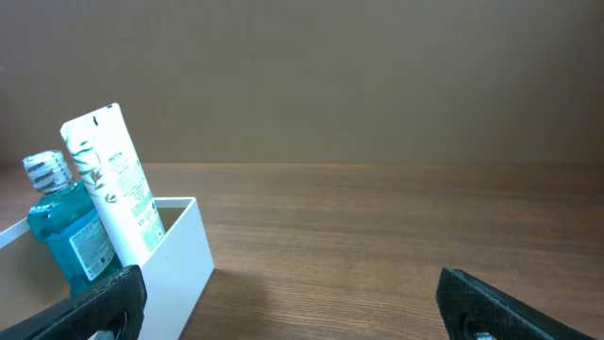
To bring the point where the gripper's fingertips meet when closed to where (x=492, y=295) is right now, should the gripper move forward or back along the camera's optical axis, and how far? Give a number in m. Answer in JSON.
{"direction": "back", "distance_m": 0.022}

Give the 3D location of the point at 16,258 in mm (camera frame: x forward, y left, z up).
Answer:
(316, 295, -93)

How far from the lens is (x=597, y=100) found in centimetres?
48.3

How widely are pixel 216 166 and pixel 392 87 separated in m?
0.396

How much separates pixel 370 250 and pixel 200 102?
44.6cm

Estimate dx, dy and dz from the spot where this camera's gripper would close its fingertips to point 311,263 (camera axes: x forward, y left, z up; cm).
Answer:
(28.0, -1.6, -8.0)

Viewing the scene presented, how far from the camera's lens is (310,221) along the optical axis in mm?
455

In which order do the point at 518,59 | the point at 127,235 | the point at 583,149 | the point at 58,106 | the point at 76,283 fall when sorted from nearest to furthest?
the point at 127,235
the point at 76,283
the point at 518,59
the point at 583,149
the point at 58,106

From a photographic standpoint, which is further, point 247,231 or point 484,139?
point 484,139

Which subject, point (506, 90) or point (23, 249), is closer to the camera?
point (23, 249)

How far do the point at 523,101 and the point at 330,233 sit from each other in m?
0.393

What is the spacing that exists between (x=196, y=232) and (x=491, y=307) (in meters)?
0.309

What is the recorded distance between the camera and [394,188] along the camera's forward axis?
51.9 cm

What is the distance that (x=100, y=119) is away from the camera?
0.260m

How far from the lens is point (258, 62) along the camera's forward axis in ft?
1.840

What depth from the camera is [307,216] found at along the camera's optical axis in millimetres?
466

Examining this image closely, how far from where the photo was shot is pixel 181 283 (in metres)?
0.301

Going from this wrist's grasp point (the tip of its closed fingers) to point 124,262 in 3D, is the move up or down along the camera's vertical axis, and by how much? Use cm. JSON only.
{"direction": "down", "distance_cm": 5.5}

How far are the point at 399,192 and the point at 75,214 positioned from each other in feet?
1.434

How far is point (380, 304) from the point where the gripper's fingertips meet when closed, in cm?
25.3

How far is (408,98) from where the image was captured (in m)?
0.537

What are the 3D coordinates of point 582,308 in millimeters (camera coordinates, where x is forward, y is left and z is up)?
(286, -267, -131)

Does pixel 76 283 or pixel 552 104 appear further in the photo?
pixel 552 104

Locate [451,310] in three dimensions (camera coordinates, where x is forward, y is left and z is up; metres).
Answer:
(0.088, -0.044, -0.041)

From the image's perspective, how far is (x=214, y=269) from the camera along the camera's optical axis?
0.378m

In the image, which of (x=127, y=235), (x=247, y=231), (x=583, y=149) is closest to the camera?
(x=127, y=235)

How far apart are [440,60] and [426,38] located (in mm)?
44
